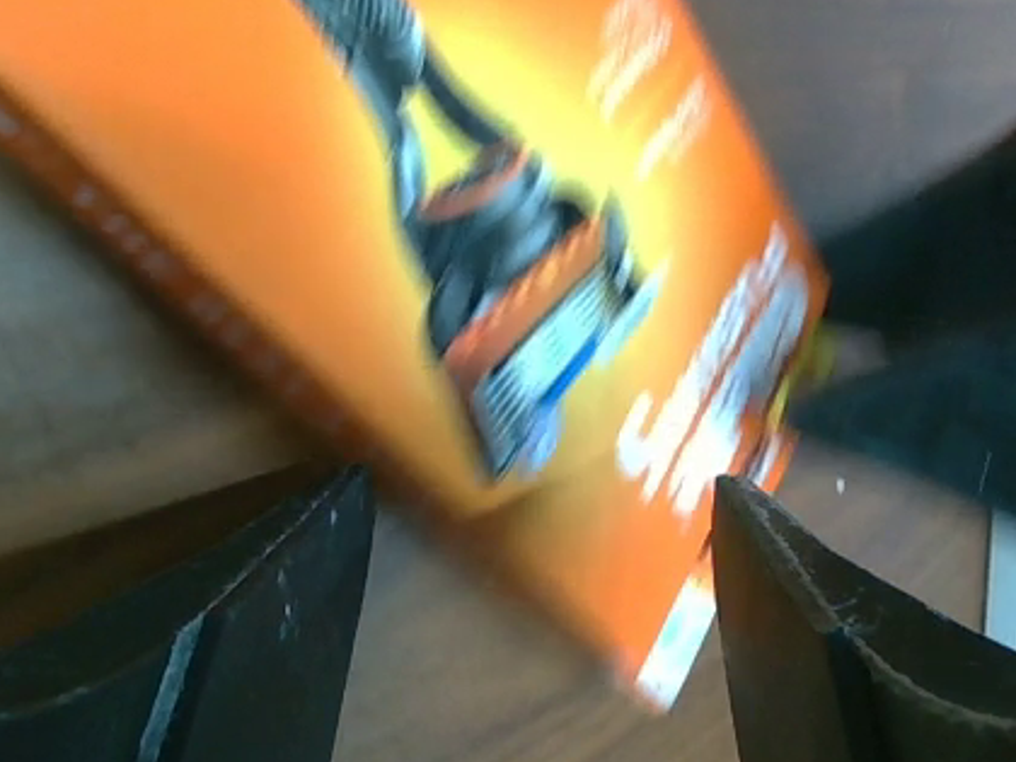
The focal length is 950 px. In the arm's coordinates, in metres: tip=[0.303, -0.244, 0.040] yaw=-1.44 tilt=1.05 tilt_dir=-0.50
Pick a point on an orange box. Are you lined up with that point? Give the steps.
Orange box: at (330, 32)
Spot straight below the gripper: (494, 489)
Offset right in the picture ≈ -0.033 m
Offset up in the picture ≈ 0.067 m
Picture right, in the arm's axes = (cos(yaw), sin(yaw)) = (cos(-1.44), sin(-1.44)) = (0.130, -0.991)
Picture up, in the arm's axes = (-sin(yaw), cos(yaw)) = (0.991, 0.130)
Move = offset right × picture right + offset up × picture up = -0.033 × (0.130, -0.991) + 0.067 × (0.991, 0.130) = (0.062, 0.041) m
Target = tip + move = (0.303, -0.244) + (0.062, 0.041) = (0.365, -0.203) m
Distance to move = √(0.062² + 0.041²) = 0.074 m
Lined up (within 0.02 m)? 0.074 ≥ 0.02, so no
